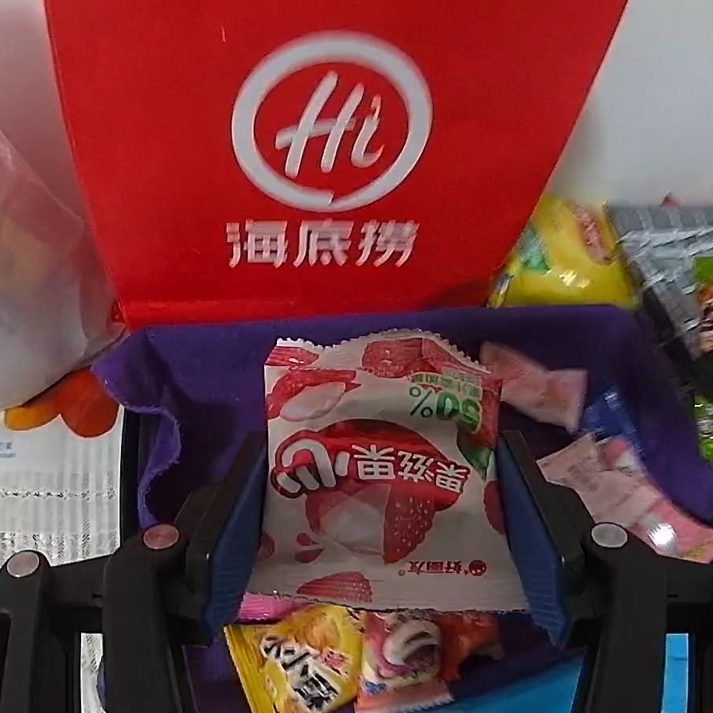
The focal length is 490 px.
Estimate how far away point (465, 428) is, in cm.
11.0
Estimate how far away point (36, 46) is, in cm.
19.3
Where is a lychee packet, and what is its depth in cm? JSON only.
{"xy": [380, 509], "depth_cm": 9.7}
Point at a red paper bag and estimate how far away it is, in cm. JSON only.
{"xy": [327, 71], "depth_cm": 16.8}
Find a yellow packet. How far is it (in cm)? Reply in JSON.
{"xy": [301, 664], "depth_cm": 14.6}
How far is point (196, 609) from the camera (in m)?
0.062
